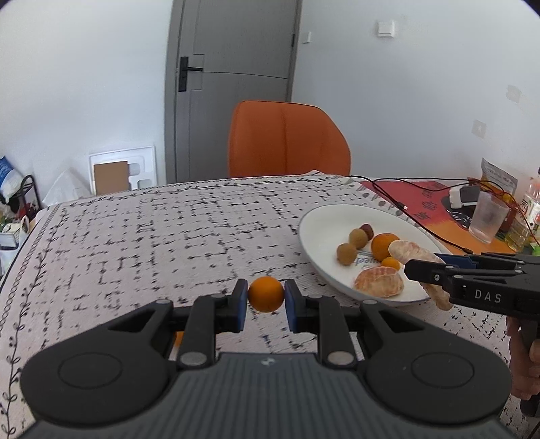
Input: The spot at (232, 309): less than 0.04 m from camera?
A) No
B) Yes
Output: A
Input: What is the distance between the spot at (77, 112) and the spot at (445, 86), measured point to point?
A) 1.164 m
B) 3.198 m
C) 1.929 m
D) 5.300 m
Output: C
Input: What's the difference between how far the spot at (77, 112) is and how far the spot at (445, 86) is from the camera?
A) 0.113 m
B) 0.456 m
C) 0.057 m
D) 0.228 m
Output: B
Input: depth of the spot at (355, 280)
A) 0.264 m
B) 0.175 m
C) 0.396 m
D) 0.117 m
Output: A
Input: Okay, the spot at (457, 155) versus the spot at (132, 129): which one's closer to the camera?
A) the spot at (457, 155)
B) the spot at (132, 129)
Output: A
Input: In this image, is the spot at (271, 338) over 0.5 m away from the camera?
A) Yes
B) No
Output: B
